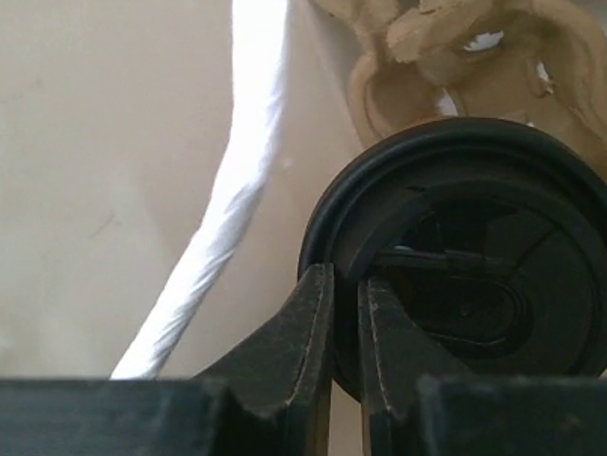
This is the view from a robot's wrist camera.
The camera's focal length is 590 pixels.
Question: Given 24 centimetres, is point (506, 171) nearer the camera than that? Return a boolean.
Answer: True

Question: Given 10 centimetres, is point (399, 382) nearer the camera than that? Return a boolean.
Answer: True

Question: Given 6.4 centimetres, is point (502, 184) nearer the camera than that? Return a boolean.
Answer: False

